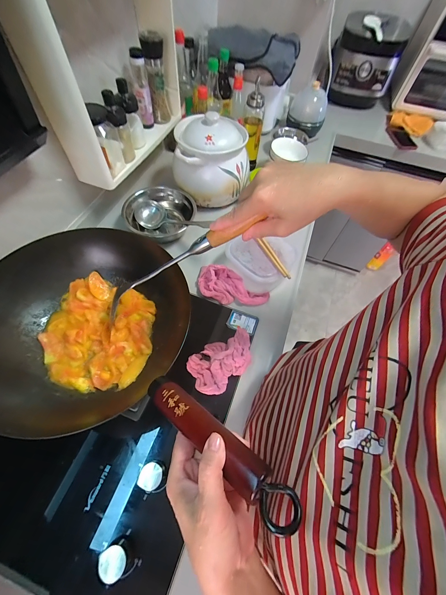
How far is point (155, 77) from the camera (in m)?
0.63
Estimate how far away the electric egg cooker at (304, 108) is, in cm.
92.7
